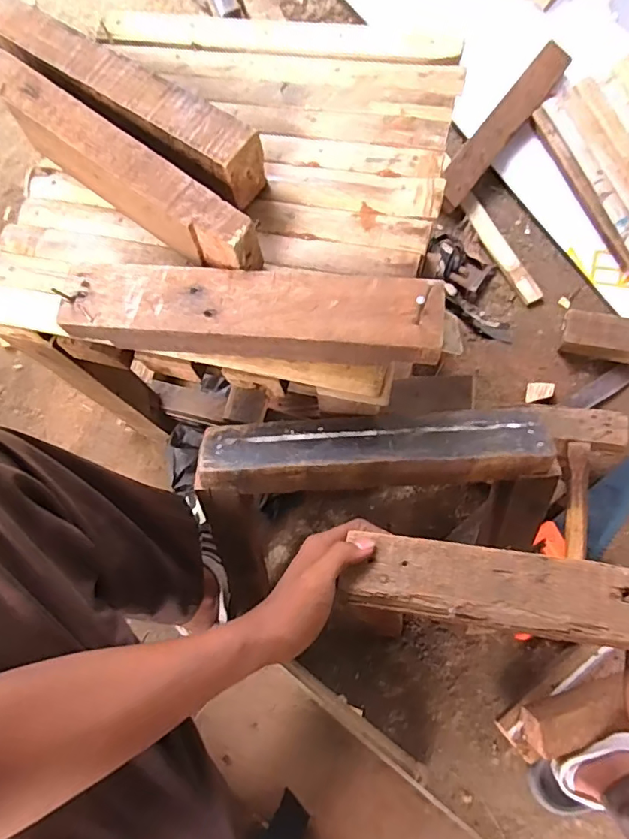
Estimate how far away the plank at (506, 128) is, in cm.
89.4
